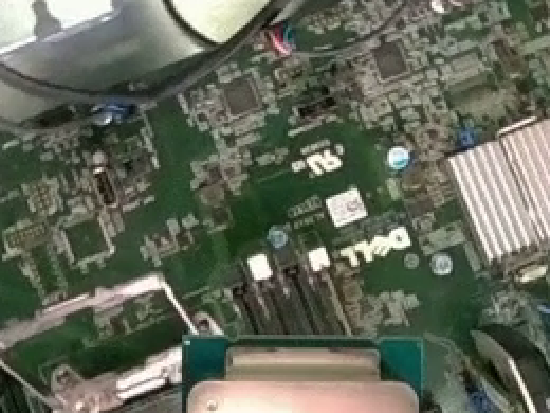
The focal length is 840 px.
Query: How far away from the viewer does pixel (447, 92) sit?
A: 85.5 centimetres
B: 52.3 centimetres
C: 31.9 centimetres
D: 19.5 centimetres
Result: C
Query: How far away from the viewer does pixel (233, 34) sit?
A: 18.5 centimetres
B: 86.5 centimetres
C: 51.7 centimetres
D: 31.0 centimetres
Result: D
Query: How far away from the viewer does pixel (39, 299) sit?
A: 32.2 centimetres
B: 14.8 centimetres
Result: A
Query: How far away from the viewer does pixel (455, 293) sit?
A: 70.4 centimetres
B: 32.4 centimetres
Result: B
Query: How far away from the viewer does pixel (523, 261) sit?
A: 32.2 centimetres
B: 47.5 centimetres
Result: A
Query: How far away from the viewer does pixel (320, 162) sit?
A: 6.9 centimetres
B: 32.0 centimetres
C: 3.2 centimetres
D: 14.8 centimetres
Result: B
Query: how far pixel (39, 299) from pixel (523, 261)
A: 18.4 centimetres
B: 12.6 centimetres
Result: A
